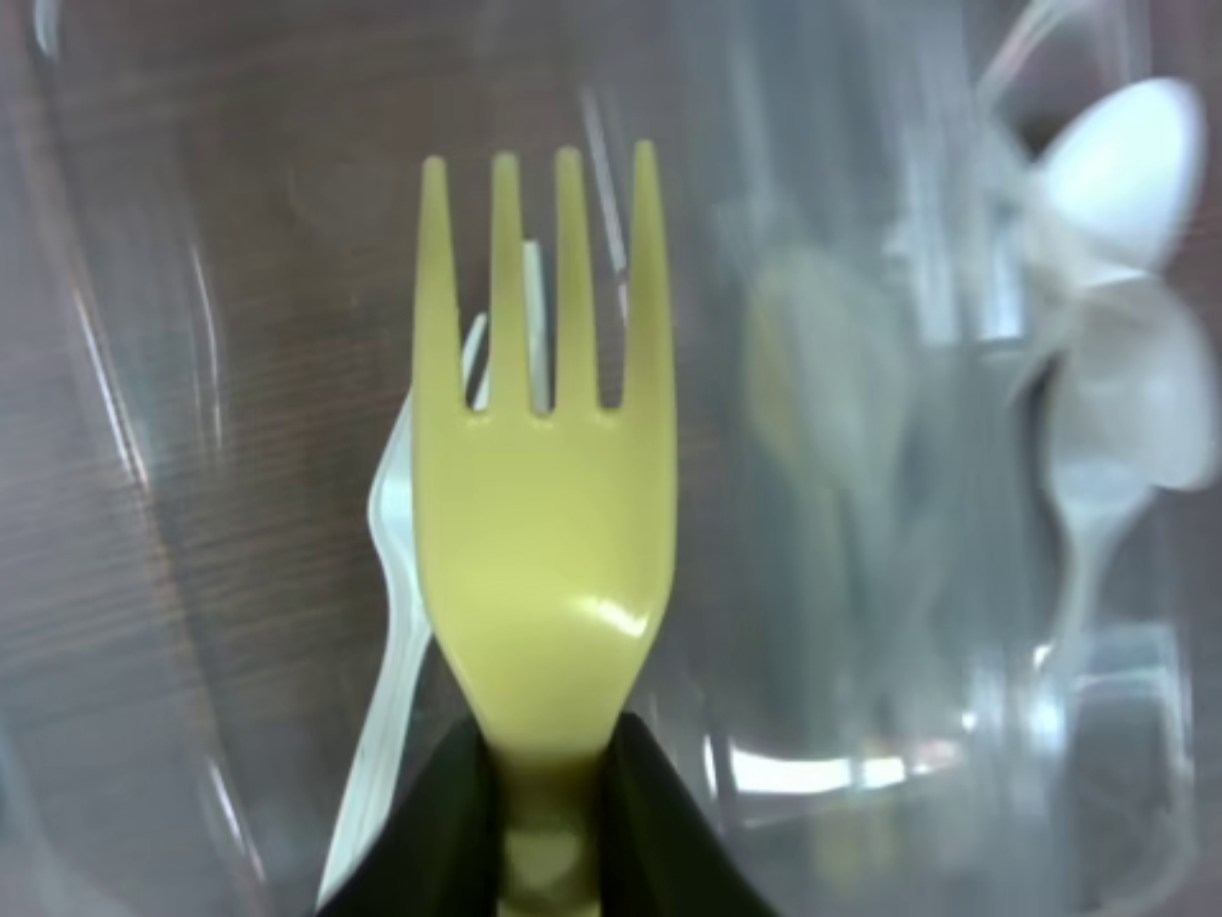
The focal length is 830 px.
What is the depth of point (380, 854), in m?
0.063
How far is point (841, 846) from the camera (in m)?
0.220
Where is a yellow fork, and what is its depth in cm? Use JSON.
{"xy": [546, 487], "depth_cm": 8.3}
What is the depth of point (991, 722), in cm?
22.3
